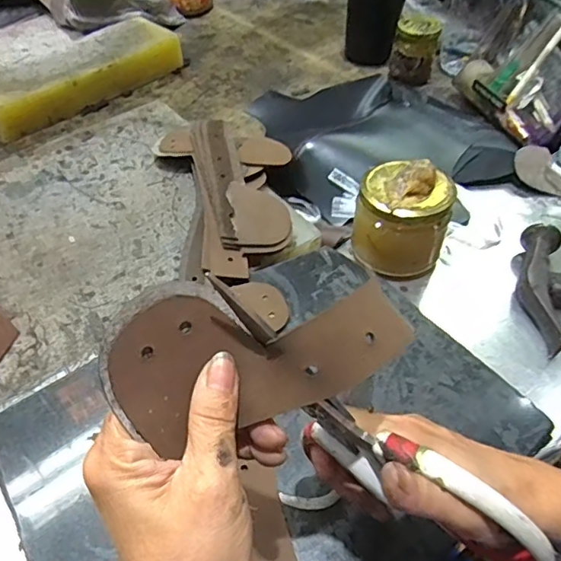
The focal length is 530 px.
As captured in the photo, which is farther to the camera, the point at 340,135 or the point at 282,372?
the point at 340,135

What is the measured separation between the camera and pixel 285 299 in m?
0.442

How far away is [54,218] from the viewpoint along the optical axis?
0.517 meters

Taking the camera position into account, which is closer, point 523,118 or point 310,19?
point 523,118

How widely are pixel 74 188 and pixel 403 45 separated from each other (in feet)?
1.582

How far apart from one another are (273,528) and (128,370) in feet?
0.598

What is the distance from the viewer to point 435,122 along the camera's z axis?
673 millimetres

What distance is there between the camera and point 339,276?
0.462 m

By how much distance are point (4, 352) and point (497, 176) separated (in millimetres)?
534

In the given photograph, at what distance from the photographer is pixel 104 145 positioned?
1.952 feet

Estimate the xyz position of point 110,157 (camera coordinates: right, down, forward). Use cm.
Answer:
(-18.7, -13.4, 58.2)

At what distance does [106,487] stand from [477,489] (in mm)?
150

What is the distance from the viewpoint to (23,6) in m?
0.876

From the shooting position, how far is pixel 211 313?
0.213 meters

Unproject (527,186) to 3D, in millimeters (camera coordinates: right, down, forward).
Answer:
(272, -102, 608)

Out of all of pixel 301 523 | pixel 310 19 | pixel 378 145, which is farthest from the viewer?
pixel 310 19

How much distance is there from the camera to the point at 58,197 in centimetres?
53.6

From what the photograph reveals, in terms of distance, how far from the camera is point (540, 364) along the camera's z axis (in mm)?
453

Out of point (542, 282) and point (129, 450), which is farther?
point (542, 282)

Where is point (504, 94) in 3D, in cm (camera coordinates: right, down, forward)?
(27.0, -22.5, 67.2)

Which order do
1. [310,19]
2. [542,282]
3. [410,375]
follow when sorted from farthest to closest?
1. [310,19]
2. [542,282]
3. [410,375]

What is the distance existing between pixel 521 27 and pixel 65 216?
582 millimetres

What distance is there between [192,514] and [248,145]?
0.451 meters
